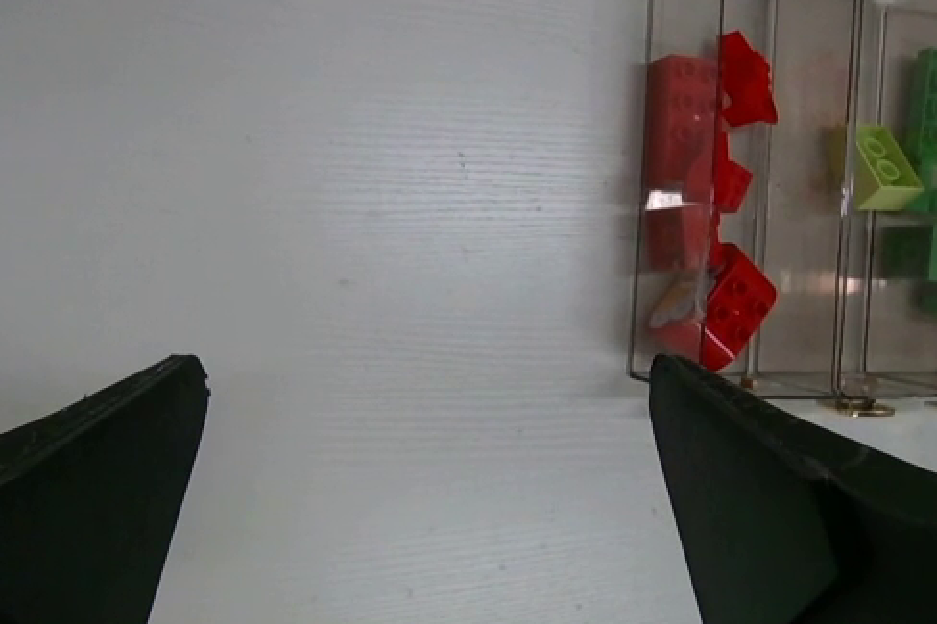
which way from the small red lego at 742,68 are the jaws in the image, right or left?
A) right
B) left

B) left

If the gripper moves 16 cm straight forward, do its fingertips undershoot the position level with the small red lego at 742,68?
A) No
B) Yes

B) Yes

